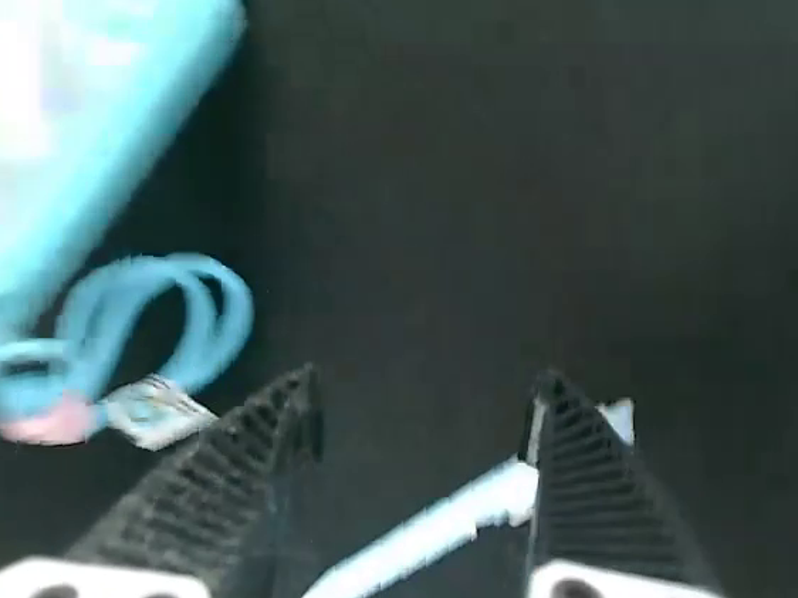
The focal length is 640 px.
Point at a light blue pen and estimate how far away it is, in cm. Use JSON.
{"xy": [438, 534], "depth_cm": 24.5}
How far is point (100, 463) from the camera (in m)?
0.247
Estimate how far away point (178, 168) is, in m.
0.252
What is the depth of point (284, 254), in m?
0.250
